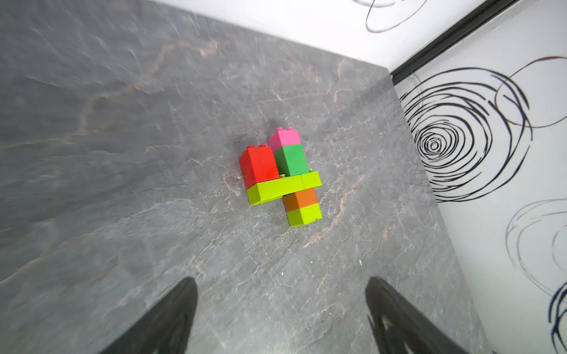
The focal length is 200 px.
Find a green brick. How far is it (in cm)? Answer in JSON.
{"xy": [290, 155], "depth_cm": 25.6}
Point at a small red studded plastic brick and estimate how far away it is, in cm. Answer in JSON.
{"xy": [258, 167], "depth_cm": 22.7}
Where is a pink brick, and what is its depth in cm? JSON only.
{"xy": [286, 137], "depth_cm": 26.0}
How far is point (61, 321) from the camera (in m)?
0.145
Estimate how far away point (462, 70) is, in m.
0.483
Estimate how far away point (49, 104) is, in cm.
17.3
